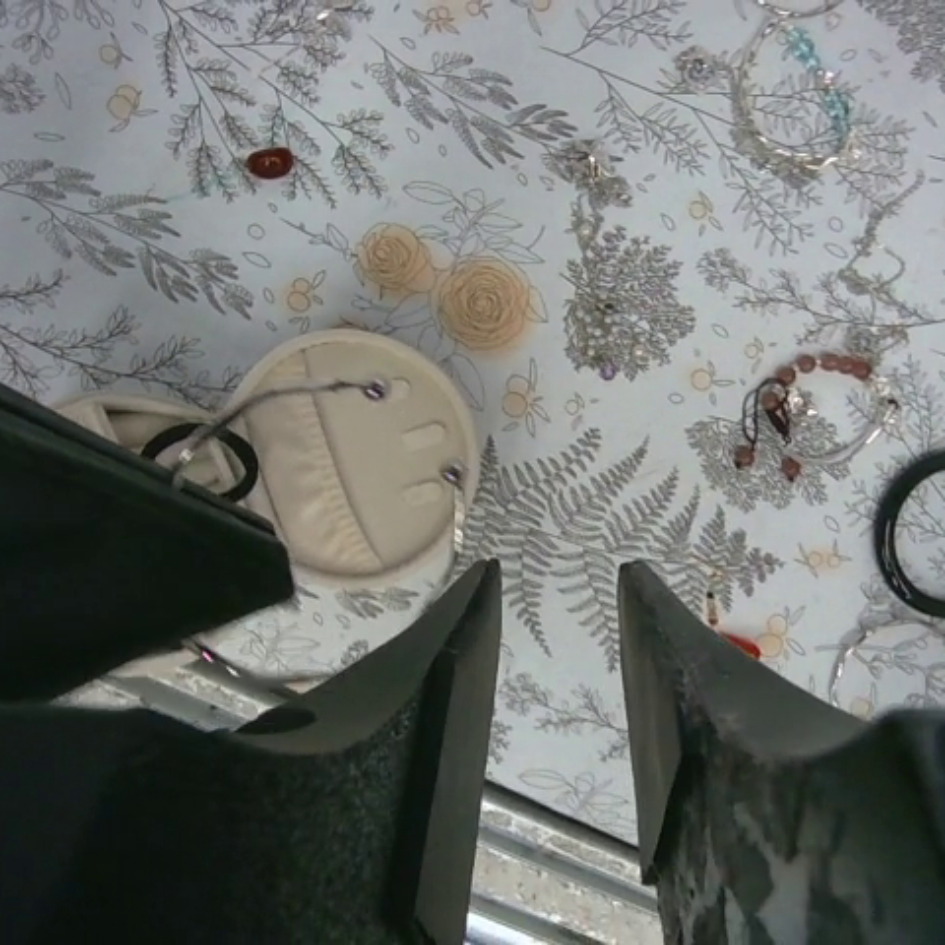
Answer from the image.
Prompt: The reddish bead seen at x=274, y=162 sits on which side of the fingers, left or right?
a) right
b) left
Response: b)

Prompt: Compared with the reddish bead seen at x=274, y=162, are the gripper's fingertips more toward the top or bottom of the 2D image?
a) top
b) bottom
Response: b)

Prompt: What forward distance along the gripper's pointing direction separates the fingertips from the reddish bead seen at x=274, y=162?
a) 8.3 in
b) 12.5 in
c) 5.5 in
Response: a)

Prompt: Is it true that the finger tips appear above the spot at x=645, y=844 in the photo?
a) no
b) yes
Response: b)

